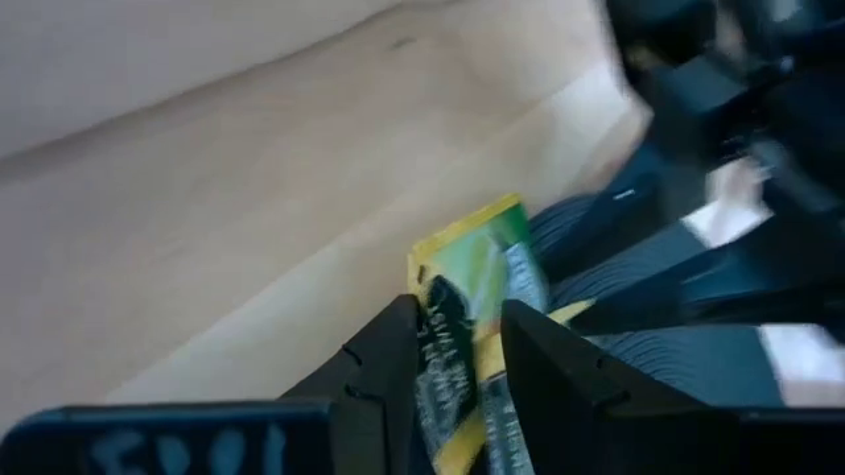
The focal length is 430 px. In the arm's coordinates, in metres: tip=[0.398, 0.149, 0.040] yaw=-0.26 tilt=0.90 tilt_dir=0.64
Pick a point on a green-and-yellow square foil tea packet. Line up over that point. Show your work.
Green-and-yellow square foil tea packet: pixel (478, 285)
Where the gripper would land: (439, 320)
Gap right in the picture ≈ 0.017 m
Gap up in the picture ≈ 0.012 m
Picture right, in the arm's axes = (cos(yaw), sin(yaw)) = (cos(-0.26), sin(-0.26)) = (0.966, -0.257)
Picture up, in the arm's axes = (-sin(yaw), cos(yaw)) = (0.257, 0.966)
Move = gap right · picture right + gap up · picture up = 0.017 · (0.966, -0.257) + 0.012 · (0.257, 0.966) = (0.020, 0.007) m
Target = tip + move = (0.398, 0.149) + (0.020, 0.007) = (0.418, 0.156) m
Distance to move = √(0.020² + 0.007²) = 0.021 m
Lined up already (within 0.02 m)? 0.021 ≥ 0.02, so no
